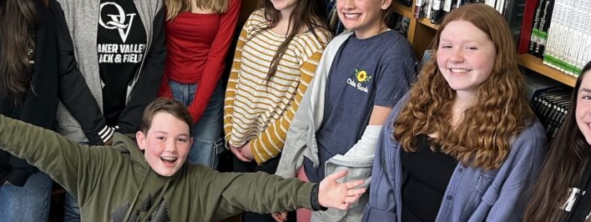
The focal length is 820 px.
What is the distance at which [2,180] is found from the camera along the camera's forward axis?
2750 millimetres

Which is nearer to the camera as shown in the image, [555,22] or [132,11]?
[555,22]

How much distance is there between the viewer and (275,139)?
2900mm

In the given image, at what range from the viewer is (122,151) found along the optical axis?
2.40 metres

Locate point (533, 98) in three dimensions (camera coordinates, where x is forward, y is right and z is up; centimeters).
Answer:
(240, 68, 4)

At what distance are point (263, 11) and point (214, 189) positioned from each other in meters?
0.85

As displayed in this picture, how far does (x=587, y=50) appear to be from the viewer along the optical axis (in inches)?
87.0

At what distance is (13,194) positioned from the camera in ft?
9.22

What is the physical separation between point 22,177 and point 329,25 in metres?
1.20

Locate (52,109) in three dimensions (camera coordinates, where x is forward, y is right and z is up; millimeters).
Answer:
(2783, -846, 4)

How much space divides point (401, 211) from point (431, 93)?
0.39 meters

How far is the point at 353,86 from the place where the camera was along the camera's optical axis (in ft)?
8.60

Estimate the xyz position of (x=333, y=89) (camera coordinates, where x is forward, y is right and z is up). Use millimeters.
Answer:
(2665, 122, 69)

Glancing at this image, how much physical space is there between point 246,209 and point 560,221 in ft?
2.72

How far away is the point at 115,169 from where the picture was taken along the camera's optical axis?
235 centimetres

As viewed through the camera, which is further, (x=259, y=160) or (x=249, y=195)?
(x=259, y=160)

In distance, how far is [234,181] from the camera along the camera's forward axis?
2377 millimetres

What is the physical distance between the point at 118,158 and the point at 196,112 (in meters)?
0.79

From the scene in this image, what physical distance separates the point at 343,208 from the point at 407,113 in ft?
1.35

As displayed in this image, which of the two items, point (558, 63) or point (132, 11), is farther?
point (132, 11)

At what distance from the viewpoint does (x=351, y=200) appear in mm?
2135
